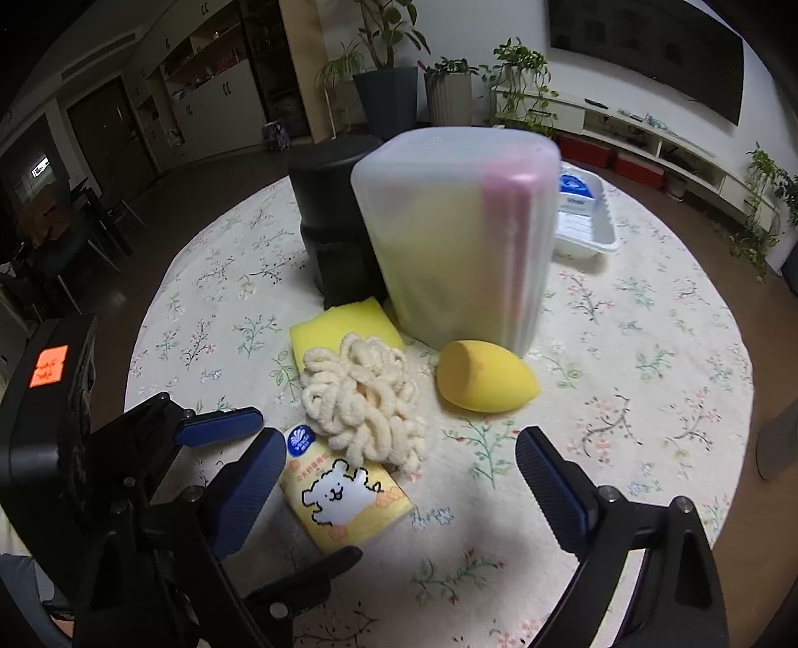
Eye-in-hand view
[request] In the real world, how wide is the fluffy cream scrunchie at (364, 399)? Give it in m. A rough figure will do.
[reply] 0.05 meters
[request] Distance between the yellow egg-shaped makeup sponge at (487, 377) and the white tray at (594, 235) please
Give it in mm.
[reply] 229 millimeters
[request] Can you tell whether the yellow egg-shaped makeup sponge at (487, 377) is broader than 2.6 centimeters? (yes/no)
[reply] Yes
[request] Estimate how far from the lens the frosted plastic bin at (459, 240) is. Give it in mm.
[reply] 130 millimeters
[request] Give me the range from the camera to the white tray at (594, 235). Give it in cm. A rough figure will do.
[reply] 25 centimeters
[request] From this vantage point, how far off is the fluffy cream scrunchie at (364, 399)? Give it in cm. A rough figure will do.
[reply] 13 centimeters
